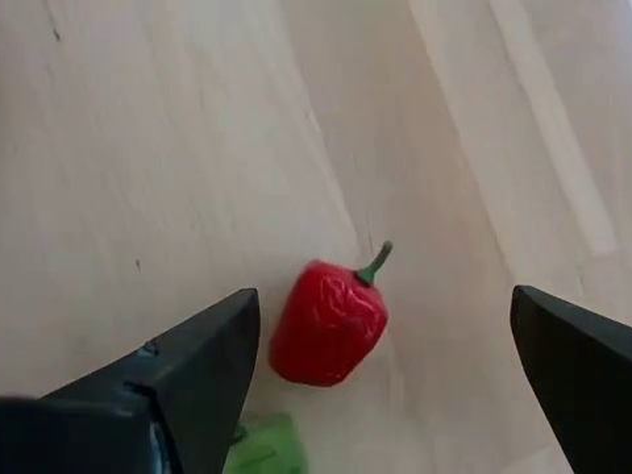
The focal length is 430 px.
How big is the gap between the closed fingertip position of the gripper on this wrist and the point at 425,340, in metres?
0.040

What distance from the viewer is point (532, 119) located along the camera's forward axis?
0.156m

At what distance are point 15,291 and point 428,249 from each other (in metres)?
0.129

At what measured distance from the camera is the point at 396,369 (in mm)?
138

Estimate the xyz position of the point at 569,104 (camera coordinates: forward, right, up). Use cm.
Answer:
(15.9, 9.8, 5.1)

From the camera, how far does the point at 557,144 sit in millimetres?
156

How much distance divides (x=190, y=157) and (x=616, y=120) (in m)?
0.161

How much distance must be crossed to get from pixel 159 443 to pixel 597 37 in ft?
0.664

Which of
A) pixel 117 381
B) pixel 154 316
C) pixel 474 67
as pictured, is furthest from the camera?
pixel 474 67

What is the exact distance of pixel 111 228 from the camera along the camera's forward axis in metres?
0.136

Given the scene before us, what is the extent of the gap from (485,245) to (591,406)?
79mm

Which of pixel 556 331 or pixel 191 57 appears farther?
pixel 191 57

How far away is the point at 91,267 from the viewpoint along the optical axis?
134 mm

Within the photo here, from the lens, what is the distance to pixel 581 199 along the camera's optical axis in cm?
15.3

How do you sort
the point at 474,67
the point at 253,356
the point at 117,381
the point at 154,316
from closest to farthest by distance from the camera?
the point at 117,381 → the point at 253,356 → the point at 154,316 → the point at 474,67

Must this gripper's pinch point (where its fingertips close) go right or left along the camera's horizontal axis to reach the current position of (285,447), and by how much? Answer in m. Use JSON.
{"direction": "left", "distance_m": 0.025}

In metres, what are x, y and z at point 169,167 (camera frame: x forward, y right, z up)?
(0.141, -0.047, 0.022)

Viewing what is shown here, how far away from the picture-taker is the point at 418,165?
0.489ft

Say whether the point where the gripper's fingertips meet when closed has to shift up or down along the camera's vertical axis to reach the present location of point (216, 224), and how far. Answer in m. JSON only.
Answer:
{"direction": "up", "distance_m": 0.023}

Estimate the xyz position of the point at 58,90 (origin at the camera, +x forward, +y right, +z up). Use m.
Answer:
(0.142, -0.083, 0.047)

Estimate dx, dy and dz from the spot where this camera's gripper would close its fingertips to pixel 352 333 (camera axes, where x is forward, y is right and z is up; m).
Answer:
(0.007, -0.007, -0.007)

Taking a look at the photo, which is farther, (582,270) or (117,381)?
(582,270)

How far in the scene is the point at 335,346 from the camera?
116mm

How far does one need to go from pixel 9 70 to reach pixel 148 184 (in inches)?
2.27

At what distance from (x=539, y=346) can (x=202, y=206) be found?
104 millimetres

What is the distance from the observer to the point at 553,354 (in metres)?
0.084

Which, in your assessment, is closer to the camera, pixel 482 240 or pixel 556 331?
pixel 556 331
